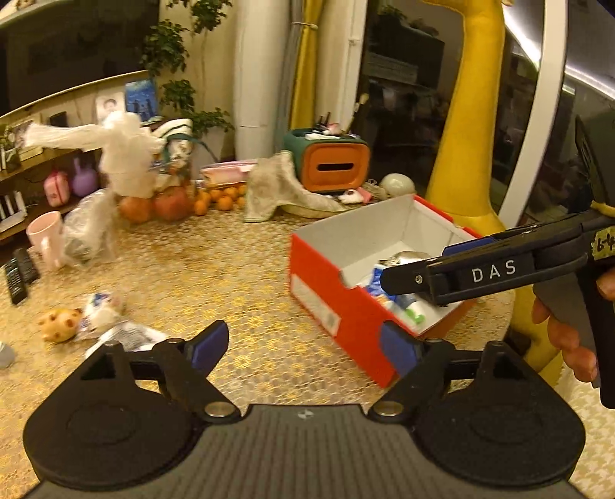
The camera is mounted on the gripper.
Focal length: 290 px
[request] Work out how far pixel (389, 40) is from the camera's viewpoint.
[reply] Estimated at 169.0 cm.
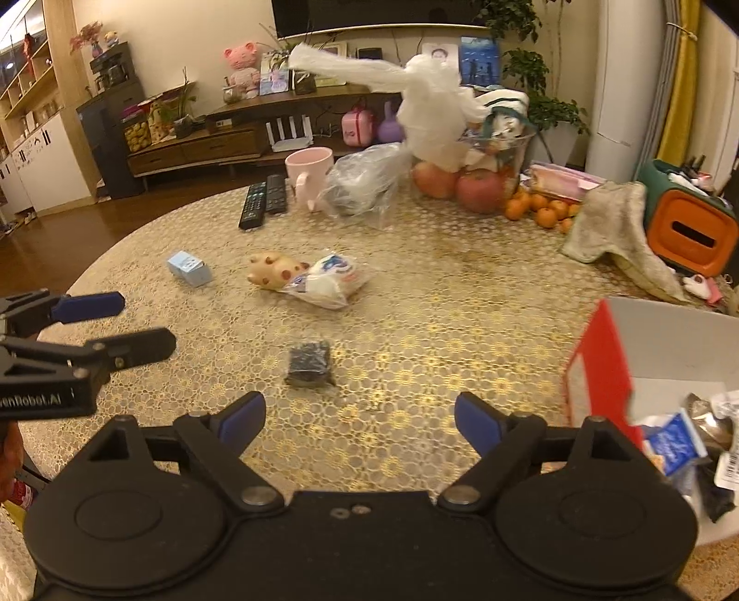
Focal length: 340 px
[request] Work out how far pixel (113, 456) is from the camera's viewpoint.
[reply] Estimated at 6.7 cm.
